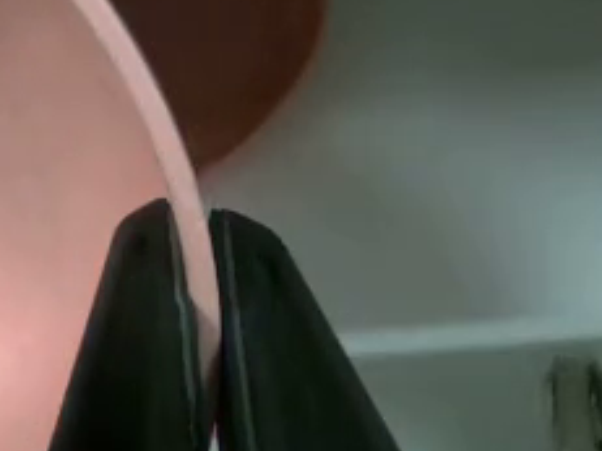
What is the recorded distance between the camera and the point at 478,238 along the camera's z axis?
250mm

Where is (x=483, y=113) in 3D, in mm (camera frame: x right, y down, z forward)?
(53, -34, 273)

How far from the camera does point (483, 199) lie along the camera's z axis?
0.841ft

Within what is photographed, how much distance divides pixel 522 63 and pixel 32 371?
0.188 metres

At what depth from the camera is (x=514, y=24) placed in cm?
29.1

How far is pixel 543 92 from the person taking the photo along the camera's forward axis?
27.4 cm

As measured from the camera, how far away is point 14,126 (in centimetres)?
14.9

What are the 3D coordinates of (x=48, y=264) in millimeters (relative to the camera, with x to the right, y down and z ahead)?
(-49, 8, 157)

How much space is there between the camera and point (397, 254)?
0.250 metres

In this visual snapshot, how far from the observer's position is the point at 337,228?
257 millimetres

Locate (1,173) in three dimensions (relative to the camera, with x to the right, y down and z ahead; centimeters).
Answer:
(-5.7, -1.0, 15.4)

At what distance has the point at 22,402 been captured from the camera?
0.161 meters

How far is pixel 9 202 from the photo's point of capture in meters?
0.156
